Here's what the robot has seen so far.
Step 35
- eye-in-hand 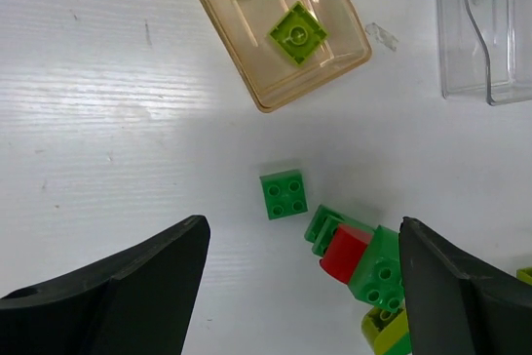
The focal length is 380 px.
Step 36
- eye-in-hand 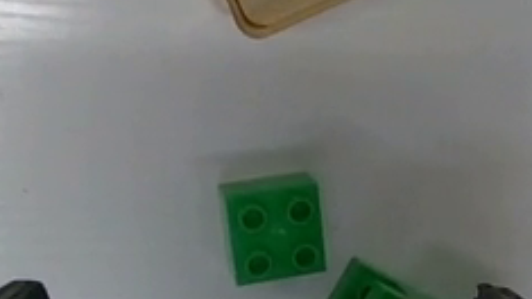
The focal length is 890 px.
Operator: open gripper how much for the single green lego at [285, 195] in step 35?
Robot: 3.1 centimetres
